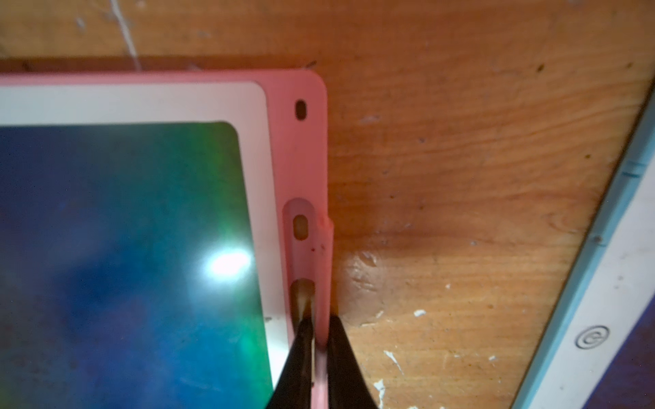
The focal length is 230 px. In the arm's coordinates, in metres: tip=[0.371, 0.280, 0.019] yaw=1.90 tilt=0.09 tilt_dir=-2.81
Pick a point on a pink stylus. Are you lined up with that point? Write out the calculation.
Pink stylus: pixel (323, 280)
Spot straight below the gripper: (323, 331)
Offset right in the picture ≈ 0.000 m
Offset up in the picture ≈ 0.027 m
Picture right, in the arm's axes = (cos(yaw), sin(yaw)) = (cos(1.90), sin(1.90)) = (-0.323, 0.946)
Picture up, in the arm's axes = (-sin(yaw), cos(yaw)) = (-0.946, -0.323)
Move = offset right * picture right + offset up * picture up = 0.000 * (-0.323, 0.946) + 0.027 * (-0.946, -0.323) = (-0.026, -0.009) m
New position = tip + move = (0.371, 0.280) + (-0.026, -0.009) = (0.345, 0.271) m
Length of the move = sqrt((-0.026)^2 + (-0.009)^2) = 0.028 m
Lined up (within 0.02 m)? 0.028 >= 0.02, so no
